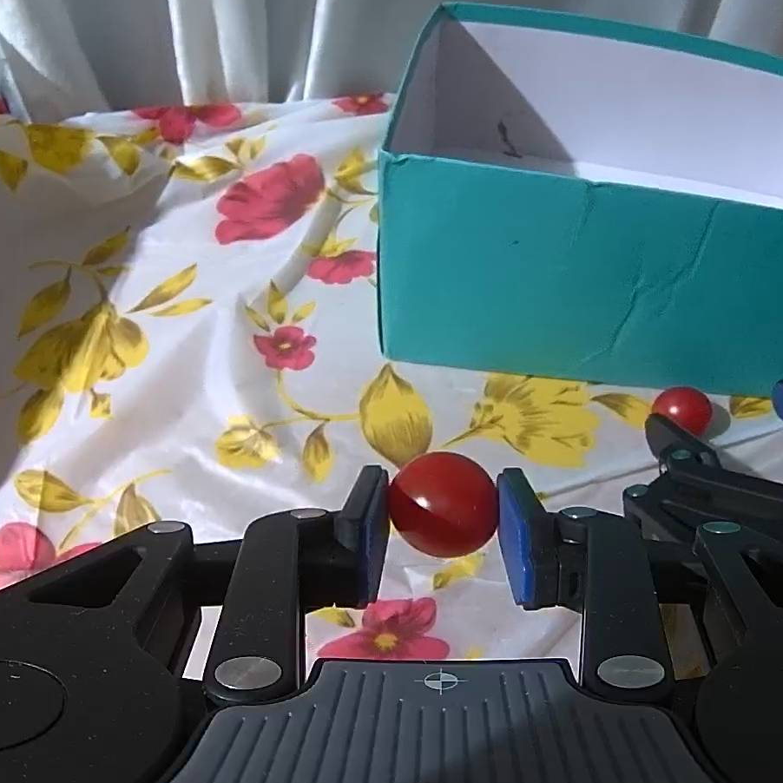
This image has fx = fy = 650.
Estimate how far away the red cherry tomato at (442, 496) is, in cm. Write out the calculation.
Physical size ≈ 2.4 cm
Endpoints: (442, 451), (442, 558)
Apparent size = 558 − 451 = 107 px
Depth = focal length × physical size / apparent size = 650 × 2.4 / 107 = 14.6 cm
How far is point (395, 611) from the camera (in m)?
0.217
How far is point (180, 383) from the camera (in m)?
0.282
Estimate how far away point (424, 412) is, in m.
0.284
